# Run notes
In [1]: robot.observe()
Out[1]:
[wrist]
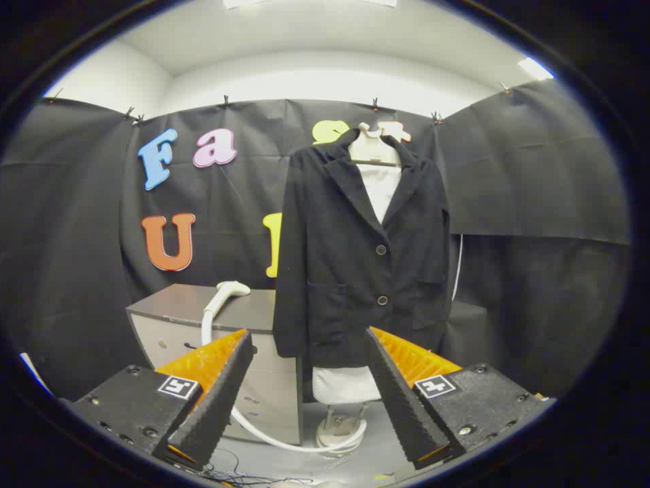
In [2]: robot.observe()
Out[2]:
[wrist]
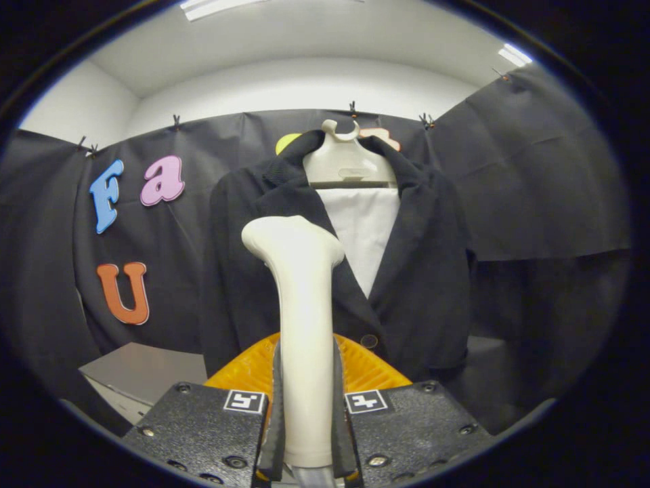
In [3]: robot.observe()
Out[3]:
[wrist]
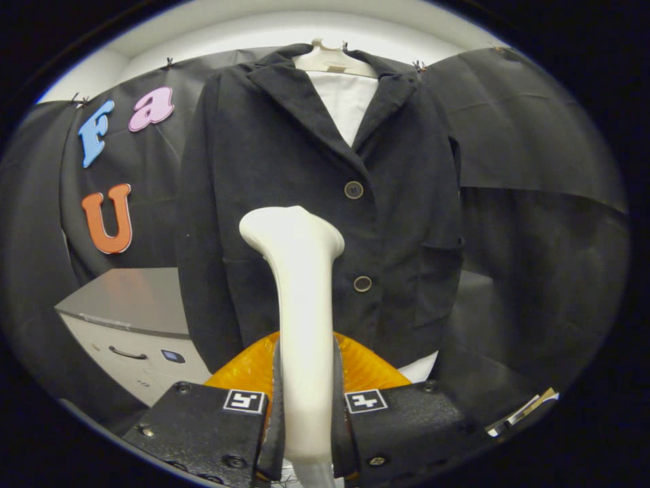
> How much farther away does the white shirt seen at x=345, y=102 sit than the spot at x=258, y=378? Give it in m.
0.162 m.
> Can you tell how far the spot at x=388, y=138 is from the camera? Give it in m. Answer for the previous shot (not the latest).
0.888 m.
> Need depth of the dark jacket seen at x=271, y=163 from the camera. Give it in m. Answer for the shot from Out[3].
0.222 m.
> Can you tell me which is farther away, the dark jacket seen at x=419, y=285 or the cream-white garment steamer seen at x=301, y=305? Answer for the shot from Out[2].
The dark jacket.
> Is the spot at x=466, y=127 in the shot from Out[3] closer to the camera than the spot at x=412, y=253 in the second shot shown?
No.
